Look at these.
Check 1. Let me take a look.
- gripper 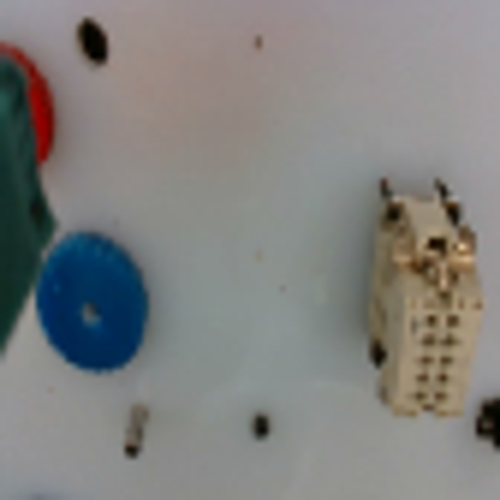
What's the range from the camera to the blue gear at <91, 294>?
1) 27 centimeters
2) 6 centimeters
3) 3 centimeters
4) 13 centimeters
1
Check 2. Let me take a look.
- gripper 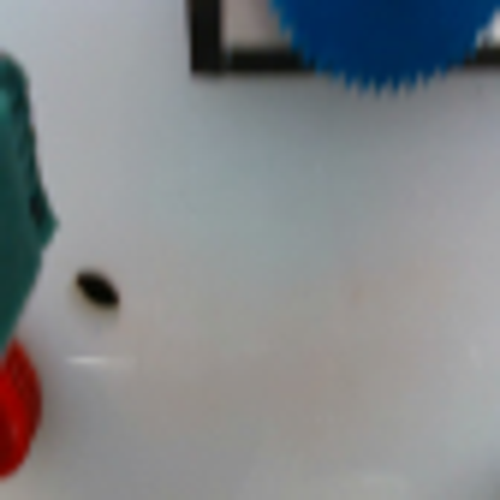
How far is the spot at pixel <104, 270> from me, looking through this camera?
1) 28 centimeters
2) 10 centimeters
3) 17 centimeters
1
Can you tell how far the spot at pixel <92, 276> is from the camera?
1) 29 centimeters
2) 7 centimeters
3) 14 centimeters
1
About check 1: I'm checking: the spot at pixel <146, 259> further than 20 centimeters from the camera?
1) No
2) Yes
2
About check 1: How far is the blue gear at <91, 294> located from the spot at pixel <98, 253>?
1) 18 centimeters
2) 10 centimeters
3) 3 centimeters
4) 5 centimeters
3
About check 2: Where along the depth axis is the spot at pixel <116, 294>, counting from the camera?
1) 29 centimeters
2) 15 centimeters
1
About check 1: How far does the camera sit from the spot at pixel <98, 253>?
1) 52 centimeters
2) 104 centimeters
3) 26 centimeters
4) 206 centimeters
3
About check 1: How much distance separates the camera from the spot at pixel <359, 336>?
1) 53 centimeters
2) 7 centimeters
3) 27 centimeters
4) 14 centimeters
3
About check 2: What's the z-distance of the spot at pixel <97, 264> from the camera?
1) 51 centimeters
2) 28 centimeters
2
